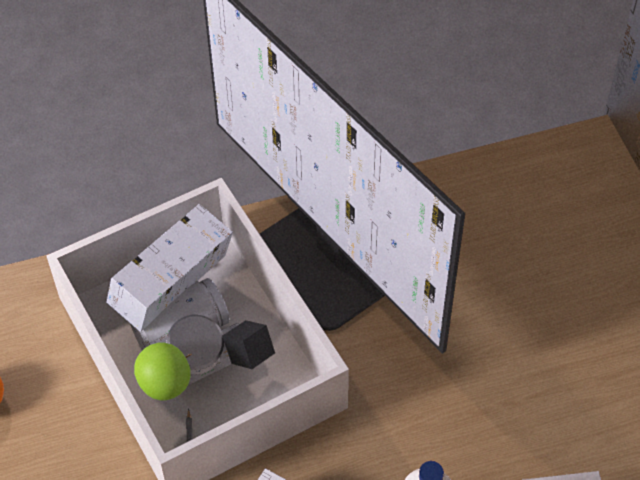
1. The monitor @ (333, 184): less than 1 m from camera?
nope
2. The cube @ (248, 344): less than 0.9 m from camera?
nope
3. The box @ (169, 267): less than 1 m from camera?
nope
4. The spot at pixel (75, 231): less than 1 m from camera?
nope
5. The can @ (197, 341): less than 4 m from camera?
yep
